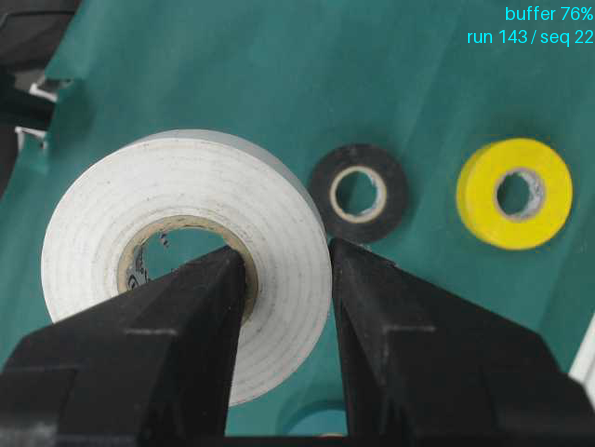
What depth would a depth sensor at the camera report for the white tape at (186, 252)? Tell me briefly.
Maybe 40.6cm.
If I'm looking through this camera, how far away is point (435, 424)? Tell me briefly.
About 7.7cm from the camera.
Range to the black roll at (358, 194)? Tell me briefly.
39.7cm from the camera.
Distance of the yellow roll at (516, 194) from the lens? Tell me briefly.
Looks like 40.7cm.
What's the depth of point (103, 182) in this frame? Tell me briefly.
I'd estimate 13.4cm.
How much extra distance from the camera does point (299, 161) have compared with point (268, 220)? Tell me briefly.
25.8cm.
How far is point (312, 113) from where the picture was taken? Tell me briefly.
It's 39.4cm away.
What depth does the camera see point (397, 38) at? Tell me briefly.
The depth is 39.0cm.
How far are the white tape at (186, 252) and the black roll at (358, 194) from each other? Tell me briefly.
12.1cm or so.
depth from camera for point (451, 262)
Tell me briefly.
That's 41.9cm.
